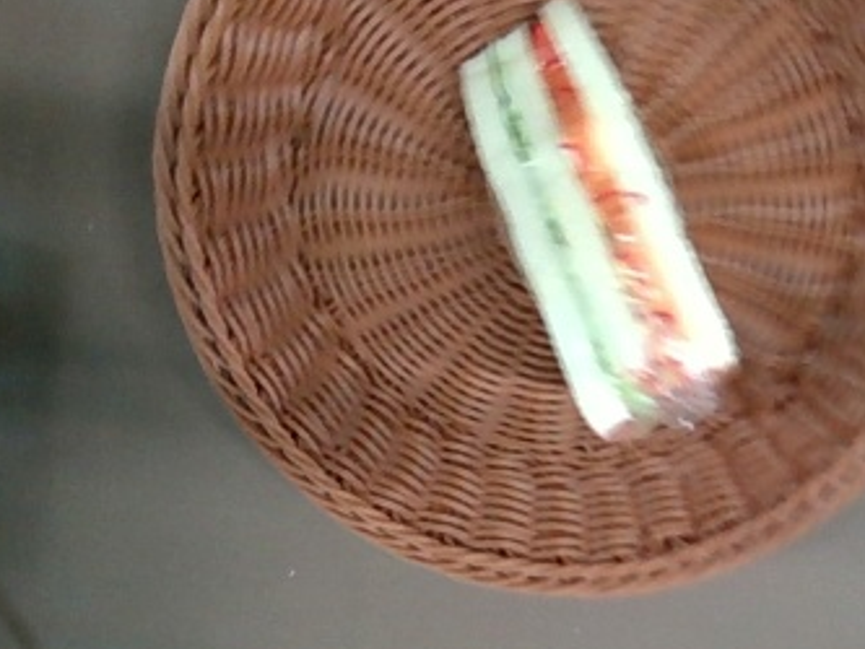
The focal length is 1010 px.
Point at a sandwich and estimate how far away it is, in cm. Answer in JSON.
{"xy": [596, 216], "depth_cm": 31.2}
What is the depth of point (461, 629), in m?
0.471
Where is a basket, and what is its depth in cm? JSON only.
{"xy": [344, 346], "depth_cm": 41.4}
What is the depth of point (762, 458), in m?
0.399
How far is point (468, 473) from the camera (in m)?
0.418
